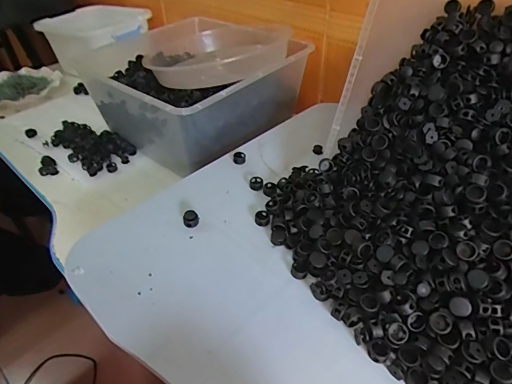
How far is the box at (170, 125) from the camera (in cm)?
64.0
